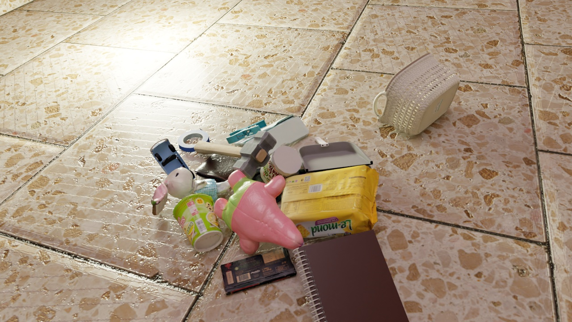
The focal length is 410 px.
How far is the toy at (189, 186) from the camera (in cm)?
101.7
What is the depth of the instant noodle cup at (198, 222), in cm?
94.2
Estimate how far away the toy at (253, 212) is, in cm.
89.1
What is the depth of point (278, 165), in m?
0.996
